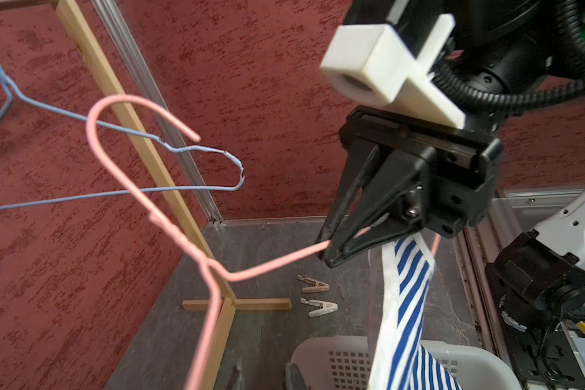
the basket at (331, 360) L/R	right
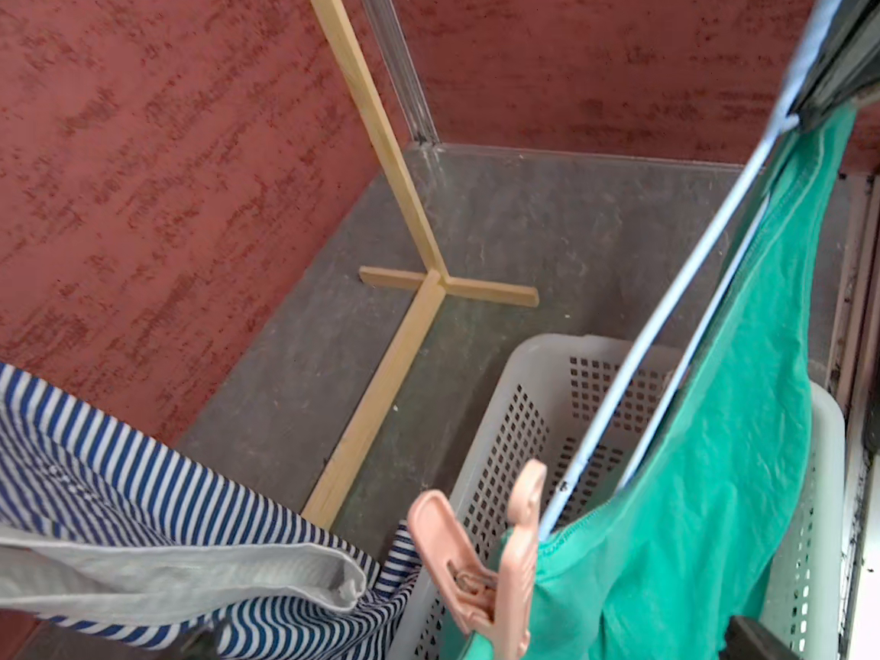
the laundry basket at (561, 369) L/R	right
